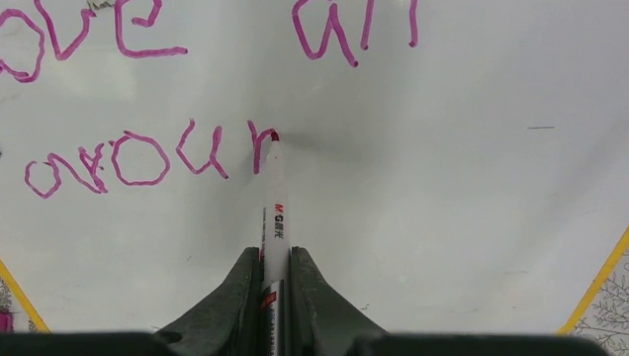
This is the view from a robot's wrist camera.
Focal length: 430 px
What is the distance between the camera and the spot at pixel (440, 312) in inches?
About 10.4 inches
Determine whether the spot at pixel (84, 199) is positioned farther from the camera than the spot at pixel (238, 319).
Yes
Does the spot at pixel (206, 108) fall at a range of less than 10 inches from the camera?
Yes
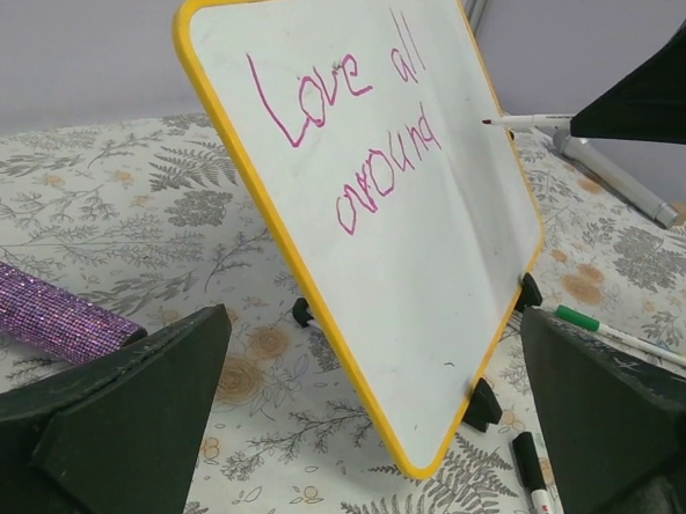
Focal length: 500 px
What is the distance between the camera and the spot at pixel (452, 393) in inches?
About 12.7 inches
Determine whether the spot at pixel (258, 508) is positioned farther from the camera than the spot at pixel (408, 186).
No
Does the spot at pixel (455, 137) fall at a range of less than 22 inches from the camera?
Yes
